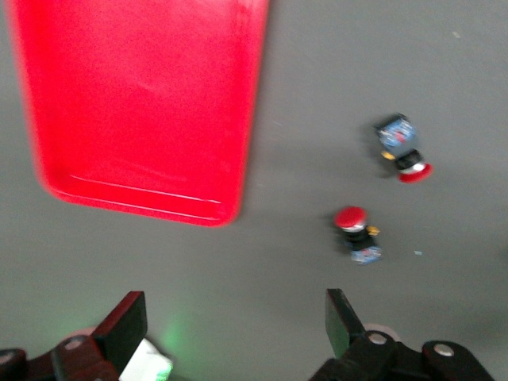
### move needed by the fingertips to reach the red tray @ (142, 103), gripper frame
Use inches. Digits only. Count left and down and forward as positive.
[5.2, -6.1, 9.1]

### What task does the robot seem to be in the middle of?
Probably picking up small objects

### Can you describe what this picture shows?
A red tray and two small figure-like objects with red tops lie on a grey surface, with dark gripper jaws at the bottom edge.

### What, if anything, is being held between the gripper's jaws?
Nothing

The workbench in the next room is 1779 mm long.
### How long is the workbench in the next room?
The workbench in the next room is 1779 mm long.

